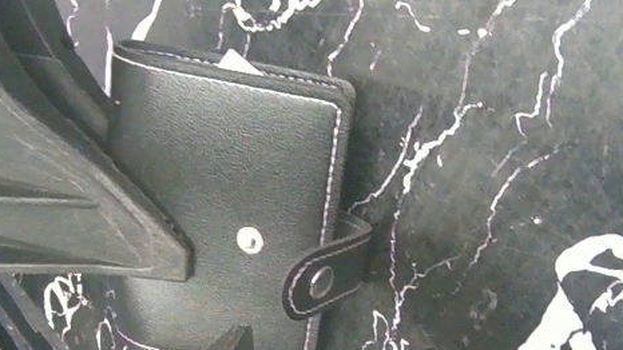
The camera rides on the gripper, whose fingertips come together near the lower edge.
Prompt: Can you confirm the card holder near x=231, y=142 lies to the right of the end effector?
Response: No

Prompt: How far forward must the end effector still travel before its fingertips draw even with the card holder? Measure in meters.
Response: 0.051 m more.

